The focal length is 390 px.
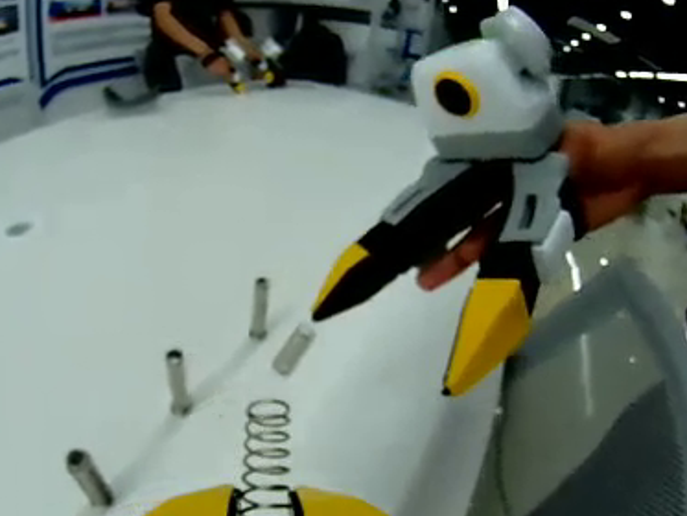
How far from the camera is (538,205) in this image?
0.164m

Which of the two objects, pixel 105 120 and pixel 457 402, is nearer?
pixel 457 402

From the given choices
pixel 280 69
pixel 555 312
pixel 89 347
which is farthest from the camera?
pixel 280 69

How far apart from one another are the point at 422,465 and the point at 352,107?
1.282m

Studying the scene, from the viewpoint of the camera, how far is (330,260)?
17.77 inches

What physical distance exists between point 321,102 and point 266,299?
3.860 ft

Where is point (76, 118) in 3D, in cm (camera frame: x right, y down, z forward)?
(-74.6, -44.1, 90.0)

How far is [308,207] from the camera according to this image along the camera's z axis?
0.559 meters

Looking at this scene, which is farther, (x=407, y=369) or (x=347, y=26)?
(x=347, y=26)

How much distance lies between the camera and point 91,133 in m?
0.773

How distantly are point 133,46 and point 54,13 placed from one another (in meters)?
0.664

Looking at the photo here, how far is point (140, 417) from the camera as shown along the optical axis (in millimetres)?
234

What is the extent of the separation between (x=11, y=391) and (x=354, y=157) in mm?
733

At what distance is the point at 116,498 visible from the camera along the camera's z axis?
0.586 ft

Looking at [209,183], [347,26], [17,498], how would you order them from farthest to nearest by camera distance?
[347,26], [209,183], [17,498]

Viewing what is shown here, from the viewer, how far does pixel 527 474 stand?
26.8 centimetres

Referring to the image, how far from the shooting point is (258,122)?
37.55 inches

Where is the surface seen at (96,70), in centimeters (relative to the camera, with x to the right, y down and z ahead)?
(-143.7, -124.0, 188.6)

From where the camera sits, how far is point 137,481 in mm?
193

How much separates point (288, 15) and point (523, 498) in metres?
3.902

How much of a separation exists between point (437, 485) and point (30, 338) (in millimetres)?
362

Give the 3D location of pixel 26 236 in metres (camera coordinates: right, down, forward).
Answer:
(-0.400, -0.041, 0.382)
